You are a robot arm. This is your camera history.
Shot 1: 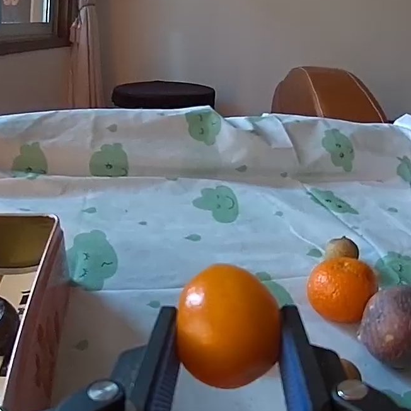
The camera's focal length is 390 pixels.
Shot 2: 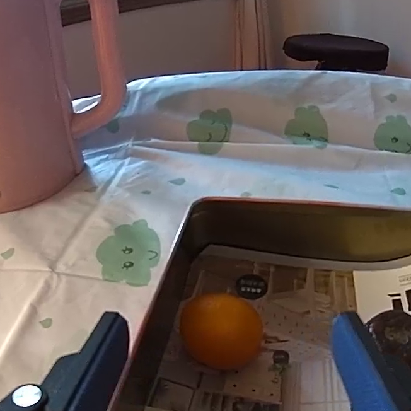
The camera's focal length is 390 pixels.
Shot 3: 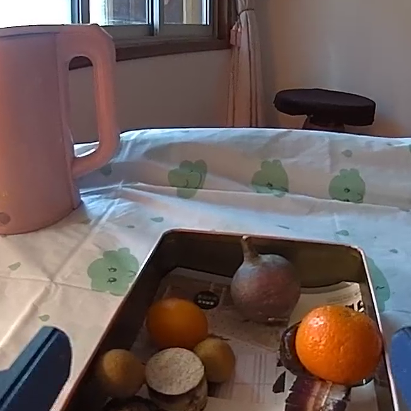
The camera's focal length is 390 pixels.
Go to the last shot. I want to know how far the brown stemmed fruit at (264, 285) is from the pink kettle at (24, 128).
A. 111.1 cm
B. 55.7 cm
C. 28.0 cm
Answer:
C. 28.0 cm
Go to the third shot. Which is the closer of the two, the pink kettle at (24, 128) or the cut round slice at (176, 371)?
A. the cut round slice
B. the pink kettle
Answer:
A. the cut round slice
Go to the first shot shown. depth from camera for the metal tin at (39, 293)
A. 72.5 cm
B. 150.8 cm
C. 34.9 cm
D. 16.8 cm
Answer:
D. 16.8 cm
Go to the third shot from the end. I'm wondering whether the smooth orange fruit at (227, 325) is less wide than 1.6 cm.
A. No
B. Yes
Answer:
A. No
